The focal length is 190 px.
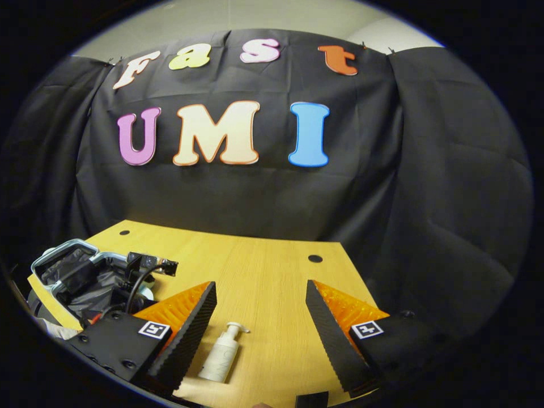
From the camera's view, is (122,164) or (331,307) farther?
(122,164)

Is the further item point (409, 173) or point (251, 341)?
point (409, 173)

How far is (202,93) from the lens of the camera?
2.066 feet

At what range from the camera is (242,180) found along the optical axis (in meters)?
0.743

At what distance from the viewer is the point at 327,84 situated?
64.0 centimetres

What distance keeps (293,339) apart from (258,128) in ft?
2.607

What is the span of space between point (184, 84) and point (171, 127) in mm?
263

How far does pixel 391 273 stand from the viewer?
0.722 meters

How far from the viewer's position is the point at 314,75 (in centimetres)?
62.8

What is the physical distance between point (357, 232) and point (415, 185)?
392mm

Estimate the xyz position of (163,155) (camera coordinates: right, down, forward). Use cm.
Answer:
(-48.5, -25.3, 68.6)

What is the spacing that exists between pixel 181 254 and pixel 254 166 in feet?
1.572

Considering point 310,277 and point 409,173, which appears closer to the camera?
point 310,277

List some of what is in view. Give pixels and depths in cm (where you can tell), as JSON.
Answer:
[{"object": "pump bottle", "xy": [221, 356]}, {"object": "table", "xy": [263, 267], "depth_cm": 54.6}, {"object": "open suitcase", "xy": [65, 269]}]

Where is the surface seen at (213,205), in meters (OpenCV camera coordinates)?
(-0.254, 0.009, 0.767)

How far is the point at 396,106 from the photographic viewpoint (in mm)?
638

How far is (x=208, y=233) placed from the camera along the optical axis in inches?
31.71

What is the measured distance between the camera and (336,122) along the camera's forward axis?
68.4cm
